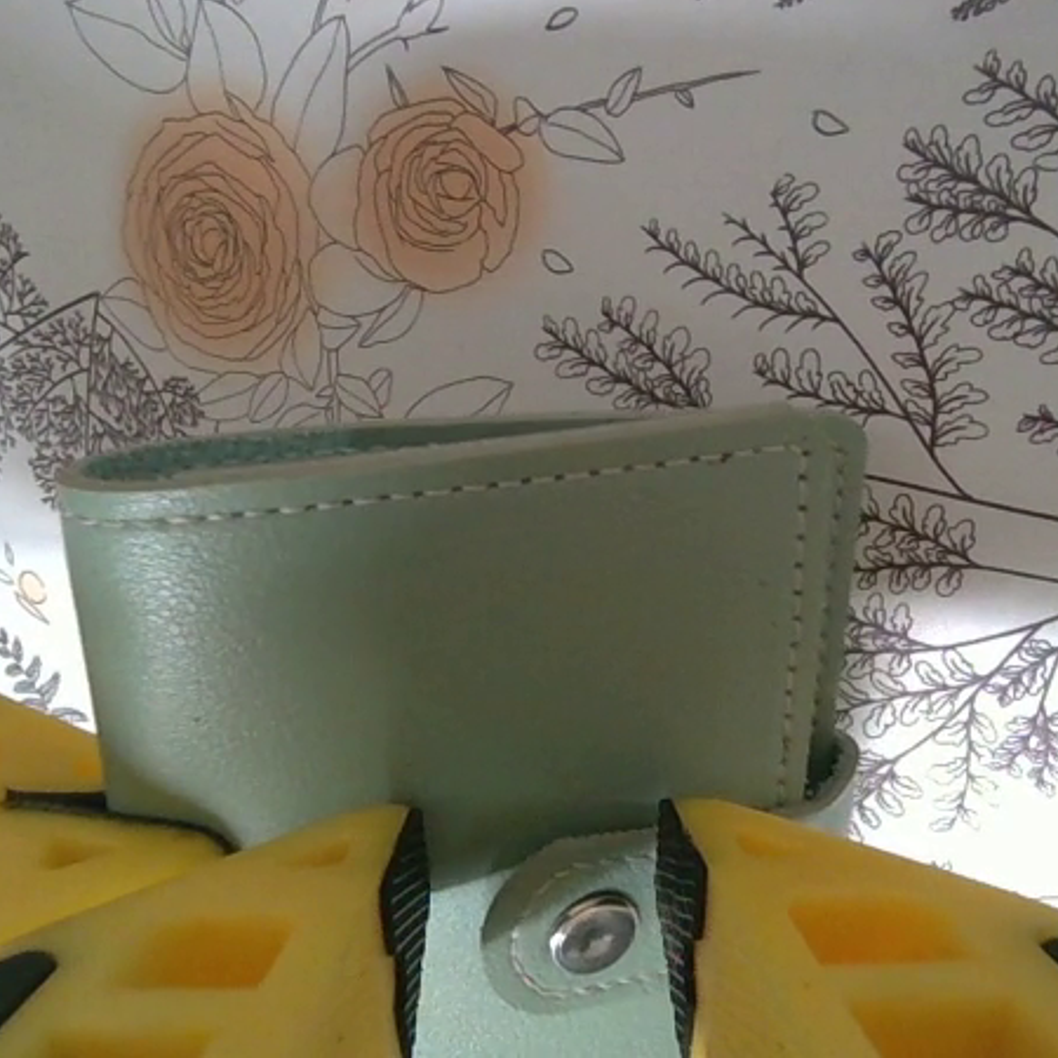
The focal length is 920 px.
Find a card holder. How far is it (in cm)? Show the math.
Position in the image: (452, 635)
Edge pixels: (88, 668), (844, 632)
Span in pixels = sqrt((844 - 88)^2 + (668 - 632)^2) = 757 px
Real span ≈ 7.6 cm
Depth = focal length * real span / span in pixels = 920 * 7.6 / 757 = 9.2 cm
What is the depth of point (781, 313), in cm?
11.3
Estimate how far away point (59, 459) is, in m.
0.175
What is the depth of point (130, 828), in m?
0.088
